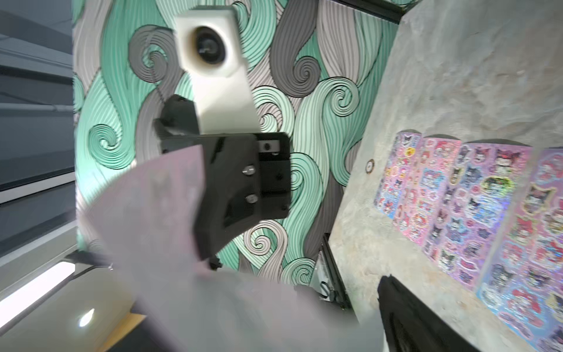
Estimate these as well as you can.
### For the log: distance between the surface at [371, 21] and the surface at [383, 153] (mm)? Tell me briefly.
Around 402 millimetres.

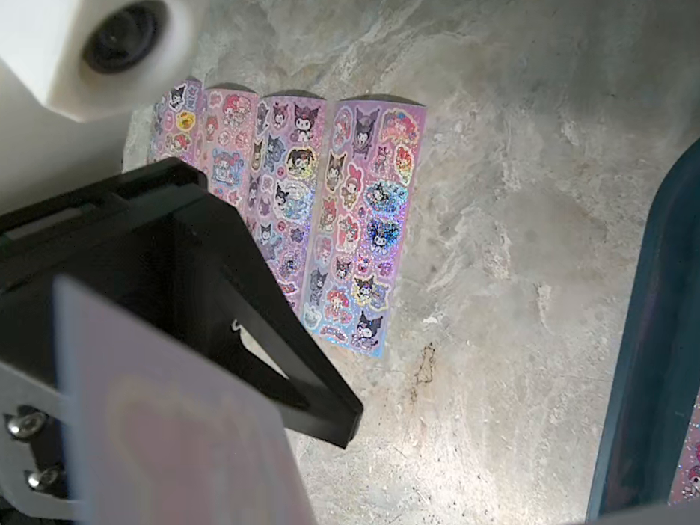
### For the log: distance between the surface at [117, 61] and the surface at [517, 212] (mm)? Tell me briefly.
Around 237 millimetres.

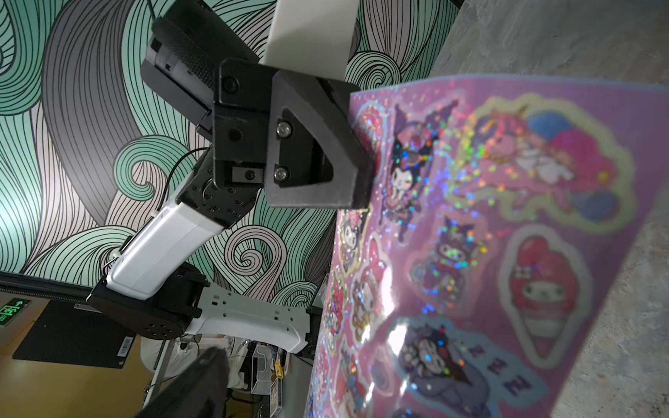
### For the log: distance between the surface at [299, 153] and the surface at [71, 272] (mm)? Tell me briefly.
Around 850 millimetres.

